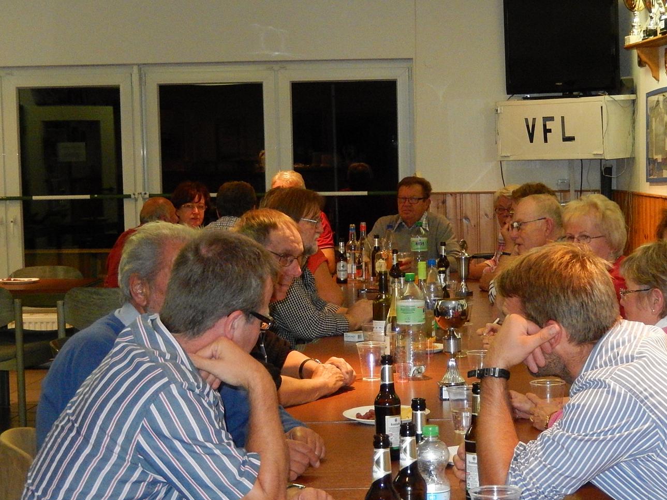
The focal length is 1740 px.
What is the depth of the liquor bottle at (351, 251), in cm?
1009.9
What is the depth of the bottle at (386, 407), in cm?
401.2
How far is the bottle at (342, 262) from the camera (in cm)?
979.9
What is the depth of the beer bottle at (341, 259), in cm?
979.9
